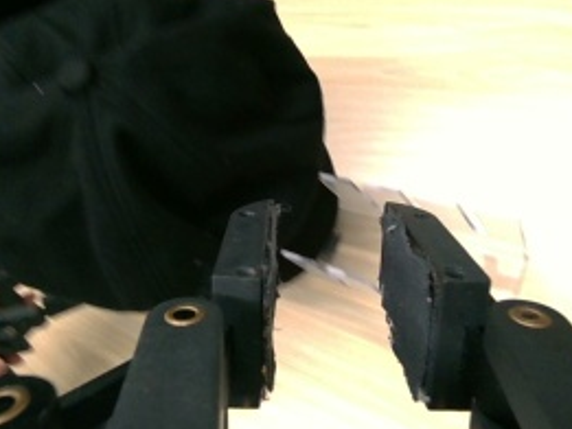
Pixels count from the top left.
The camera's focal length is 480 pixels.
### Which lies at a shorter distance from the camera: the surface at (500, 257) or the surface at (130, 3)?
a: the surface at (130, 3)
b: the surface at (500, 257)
a

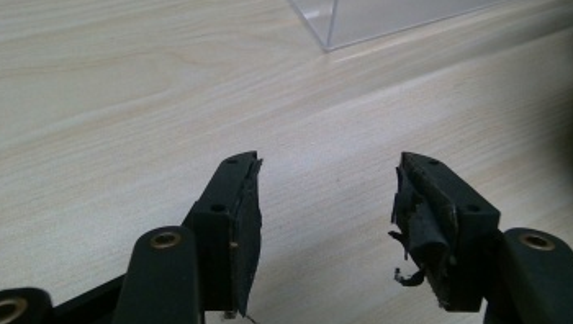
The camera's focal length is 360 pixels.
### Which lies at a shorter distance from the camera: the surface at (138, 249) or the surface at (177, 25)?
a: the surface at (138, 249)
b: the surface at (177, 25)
a

